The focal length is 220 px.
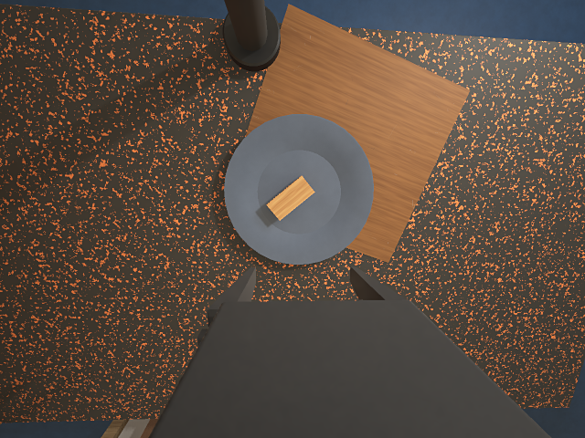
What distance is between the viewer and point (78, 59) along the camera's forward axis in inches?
13.88

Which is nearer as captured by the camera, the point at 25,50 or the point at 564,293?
the point at 25,50

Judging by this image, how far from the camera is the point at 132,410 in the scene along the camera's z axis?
0.480 meters

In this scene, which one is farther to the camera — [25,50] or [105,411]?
[105,411]

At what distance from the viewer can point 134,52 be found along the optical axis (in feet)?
1.163

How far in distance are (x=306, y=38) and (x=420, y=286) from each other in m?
0.514

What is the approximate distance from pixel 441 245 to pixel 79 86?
0.712 meters

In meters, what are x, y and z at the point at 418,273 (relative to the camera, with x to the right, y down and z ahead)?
(0.260, 0.113, 0.453)

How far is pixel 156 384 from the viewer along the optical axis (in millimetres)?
471

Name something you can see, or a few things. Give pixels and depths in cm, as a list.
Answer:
- plate (279, 168): 39.5 cm
- block (290, 198): 38.7 cm

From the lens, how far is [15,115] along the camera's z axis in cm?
36.3

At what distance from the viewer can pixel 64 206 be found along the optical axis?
1.292 ft

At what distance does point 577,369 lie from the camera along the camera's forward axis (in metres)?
0.520

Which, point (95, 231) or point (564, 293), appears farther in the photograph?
point (564, 293)

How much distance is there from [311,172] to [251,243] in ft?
0.556

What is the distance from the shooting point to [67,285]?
0.421 m

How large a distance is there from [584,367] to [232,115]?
2808 mm

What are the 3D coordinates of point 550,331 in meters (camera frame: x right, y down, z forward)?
(0.586, 0.256, 0.496)
